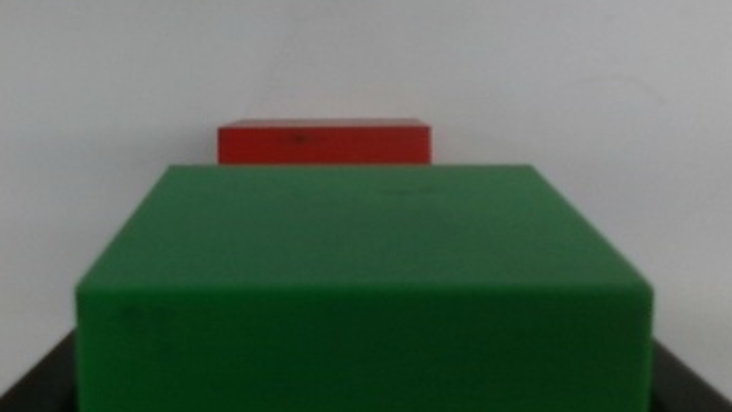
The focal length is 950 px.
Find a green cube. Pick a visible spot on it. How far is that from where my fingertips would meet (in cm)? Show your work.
Where the fingertips would meet: at (365, 387), depth ~ 11.9 cm
Green cube: at (366, 339), depth ~ 8.4 cm
Forward = object depth - fingertip depth = 8.4 - 11.9 = -3.5 cm
Right of the fingertips ~ -0.2 cm
Down from the fingertips ~ -1.4 cm
Distance = sqrt(forward**2 + right**2 + down**2) = sqrt((-3.5)**2 + (-0.2)**2 + (-1.4)**2) = 3.8 cm
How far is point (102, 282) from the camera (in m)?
0.084
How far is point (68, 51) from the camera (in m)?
0.255
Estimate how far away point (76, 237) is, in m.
0.257
